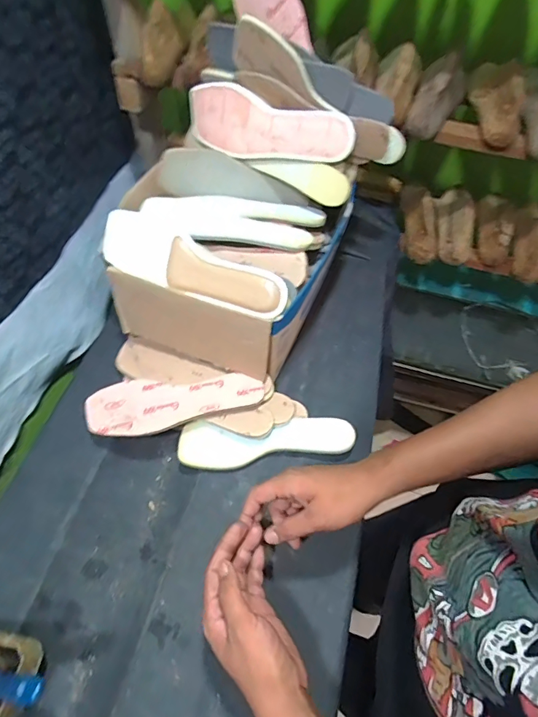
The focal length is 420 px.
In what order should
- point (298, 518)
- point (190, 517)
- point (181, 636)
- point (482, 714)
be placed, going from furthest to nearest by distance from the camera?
point (190, 517) > point (181, 636) > point (298, 518) > point (482, 714)

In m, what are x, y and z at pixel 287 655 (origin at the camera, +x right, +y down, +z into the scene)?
(0.016, 0.260, 0.368)

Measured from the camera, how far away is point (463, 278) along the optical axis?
115.5 centimetres

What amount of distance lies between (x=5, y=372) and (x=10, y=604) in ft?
1.471

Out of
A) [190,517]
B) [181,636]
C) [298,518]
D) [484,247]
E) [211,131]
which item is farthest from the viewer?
[484,247]

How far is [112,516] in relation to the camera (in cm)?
56.6

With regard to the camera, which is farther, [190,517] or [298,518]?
[190,517]

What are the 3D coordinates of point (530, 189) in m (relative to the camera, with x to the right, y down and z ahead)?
(0.602, -0.389, 0.968)

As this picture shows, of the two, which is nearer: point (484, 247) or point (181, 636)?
point (181, 636)

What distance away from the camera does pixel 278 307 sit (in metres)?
0.546

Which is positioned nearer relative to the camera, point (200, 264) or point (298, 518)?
point (298, 518)

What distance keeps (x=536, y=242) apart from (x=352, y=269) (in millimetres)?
359

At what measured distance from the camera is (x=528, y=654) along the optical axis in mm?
253

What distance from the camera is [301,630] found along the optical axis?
1.623 feet

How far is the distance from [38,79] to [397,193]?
0.700 meters

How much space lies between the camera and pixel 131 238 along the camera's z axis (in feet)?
1.803

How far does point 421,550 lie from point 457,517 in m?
0.051

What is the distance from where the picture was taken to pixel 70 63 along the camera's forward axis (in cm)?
71.4

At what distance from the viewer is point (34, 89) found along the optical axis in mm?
652

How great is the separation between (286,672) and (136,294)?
448 mm

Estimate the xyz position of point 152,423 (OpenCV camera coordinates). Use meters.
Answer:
(-0.155, 0.087, 0.558)

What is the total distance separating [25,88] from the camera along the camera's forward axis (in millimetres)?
635

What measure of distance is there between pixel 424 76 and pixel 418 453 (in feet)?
2.036
